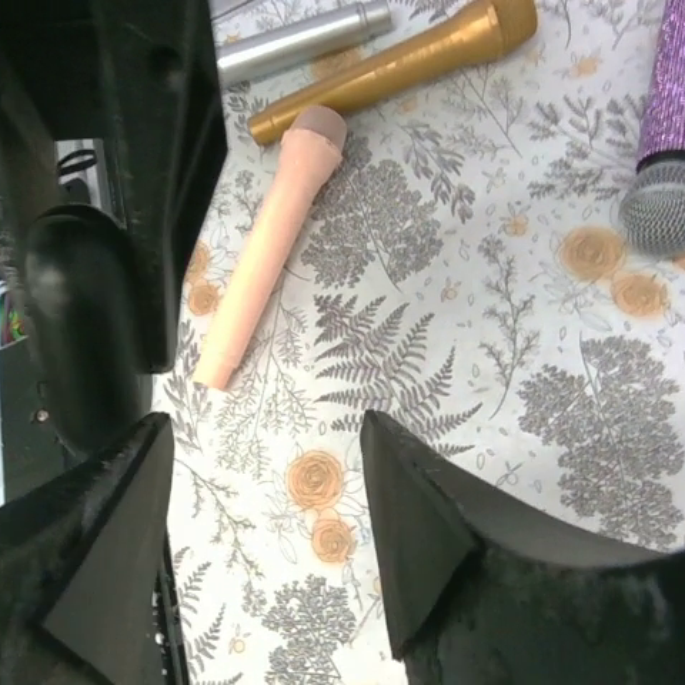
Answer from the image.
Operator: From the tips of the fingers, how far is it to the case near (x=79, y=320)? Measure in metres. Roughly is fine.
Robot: 0.05 m in a straight line.
